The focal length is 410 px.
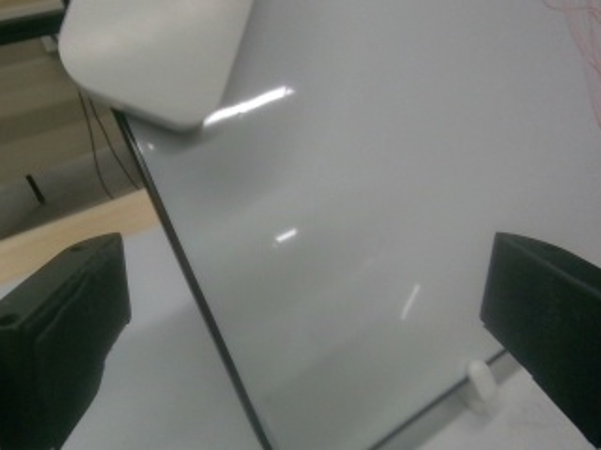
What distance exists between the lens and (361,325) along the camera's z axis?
0.657 feet

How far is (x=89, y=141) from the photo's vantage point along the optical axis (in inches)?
52.36

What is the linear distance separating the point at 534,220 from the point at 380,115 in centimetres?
11.6

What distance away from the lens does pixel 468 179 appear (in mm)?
233

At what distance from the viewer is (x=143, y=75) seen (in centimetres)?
14.5

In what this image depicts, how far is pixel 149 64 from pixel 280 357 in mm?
134

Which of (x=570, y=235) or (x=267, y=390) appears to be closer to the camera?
(x=267, y=390)

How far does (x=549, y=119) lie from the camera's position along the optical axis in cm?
26.4

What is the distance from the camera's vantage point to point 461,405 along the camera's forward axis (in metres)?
0.244

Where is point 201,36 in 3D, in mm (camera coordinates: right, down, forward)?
(-38, -72, 153)

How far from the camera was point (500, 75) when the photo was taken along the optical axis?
25.0 centimetres

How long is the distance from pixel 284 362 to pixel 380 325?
0.171 ft

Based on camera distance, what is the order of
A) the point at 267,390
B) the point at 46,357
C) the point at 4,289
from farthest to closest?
the point at 4,289 > the point at 267,390 > the point at 46,357

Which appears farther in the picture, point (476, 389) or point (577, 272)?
point (476, 389)

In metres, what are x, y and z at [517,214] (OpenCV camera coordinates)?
(0.124, -0.006, 0.245)

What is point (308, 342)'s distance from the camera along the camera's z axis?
0.621 feet

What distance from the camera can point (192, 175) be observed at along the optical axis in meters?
0.174

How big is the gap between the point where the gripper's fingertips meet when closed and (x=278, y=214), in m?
0.076

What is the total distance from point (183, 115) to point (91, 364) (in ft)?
0.345

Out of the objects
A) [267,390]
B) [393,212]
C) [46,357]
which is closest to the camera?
[46,357]

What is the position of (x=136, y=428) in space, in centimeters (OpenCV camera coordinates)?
(-10.0, 12.4, 23.8)

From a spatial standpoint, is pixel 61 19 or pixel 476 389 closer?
pixel 476 389

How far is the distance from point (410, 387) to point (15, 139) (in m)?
1.407

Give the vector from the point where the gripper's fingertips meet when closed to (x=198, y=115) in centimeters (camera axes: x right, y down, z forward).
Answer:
(-3.9, -5.0, 4.1)

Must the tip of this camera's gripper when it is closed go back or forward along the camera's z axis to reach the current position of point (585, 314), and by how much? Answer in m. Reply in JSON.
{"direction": "back", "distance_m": 0.041}

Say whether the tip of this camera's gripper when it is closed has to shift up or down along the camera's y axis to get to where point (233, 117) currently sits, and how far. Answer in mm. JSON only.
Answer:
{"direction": "up", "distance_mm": 56}

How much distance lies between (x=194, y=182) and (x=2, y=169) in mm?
1387
